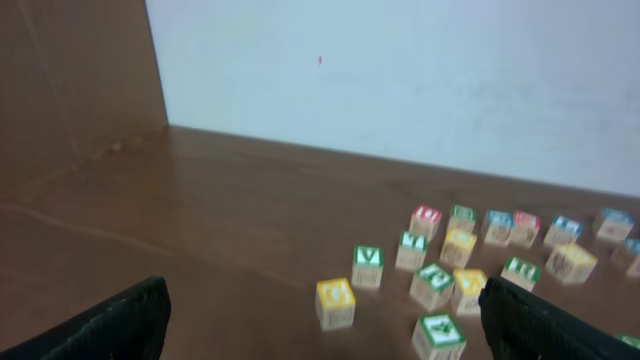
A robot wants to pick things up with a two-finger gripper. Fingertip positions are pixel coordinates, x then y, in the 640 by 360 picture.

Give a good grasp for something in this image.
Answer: [[306, 315], [360, 306]]

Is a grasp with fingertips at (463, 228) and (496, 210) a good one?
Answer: No

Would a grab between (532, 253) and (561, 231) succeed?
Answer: No

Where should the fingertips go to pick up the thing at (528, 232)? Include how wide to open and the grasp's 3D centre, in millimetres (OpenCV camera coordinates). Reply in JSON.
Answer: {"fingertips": [[475, 225], [541, 240]], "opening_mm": 81, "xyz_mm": [245, 69, 427]}

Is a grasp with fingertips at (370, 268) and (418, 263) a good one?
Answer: No

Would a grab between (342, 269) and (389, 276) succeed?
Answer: Yes

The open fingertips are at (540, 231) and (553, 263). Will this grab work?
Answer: No

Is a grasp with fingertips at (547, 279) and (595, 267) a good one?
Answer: Yes

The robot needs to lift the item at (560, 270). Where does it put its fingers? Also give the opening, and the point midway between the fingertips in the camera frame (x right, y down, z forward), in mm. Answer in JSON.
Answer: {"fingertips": [[547, 275], [600, 276]], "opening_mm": 62, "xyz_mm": [285, 108, 363]}

